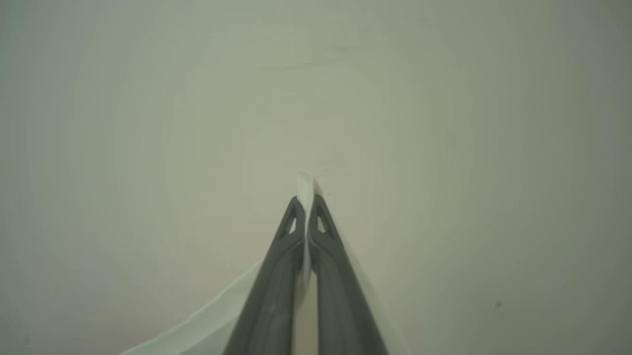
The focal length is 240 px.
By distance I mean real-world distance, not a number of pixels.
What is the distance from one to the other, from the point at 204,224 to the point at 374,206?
0.705ft

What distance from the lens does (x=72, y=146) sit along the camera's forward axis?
0.371m

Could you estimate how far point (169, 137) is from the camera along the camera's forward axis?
1.149 ft

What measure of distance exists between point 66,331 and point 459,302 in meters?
0.501

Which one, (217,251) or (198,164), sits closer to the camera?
(217,251)

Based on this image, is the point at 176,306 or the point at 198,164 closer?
the point at 176,306

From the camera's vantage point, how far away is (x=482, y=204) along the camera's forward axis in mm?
277

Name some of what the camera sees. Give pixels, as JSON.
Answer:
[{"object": "garment", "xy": [305, 180]}]

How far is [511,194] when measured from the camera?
0.921 ft

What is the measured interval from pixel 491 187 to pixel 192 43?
0.439 meters

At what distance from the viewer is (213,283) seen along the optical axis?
0.287 m

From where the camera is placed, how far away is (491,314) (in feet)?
0.870

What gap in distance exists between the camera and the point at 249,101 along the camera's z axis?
1.090ft

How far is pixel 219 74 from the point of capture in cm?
33.3

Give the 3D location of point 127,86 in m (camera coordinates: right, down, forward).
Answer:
(-0.282, -0.165, 0.348)

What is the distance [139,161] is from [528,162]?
1.745ft

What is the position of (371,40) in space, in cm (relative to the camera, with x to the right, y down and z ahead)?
(6.9, -20.1, 30.6)
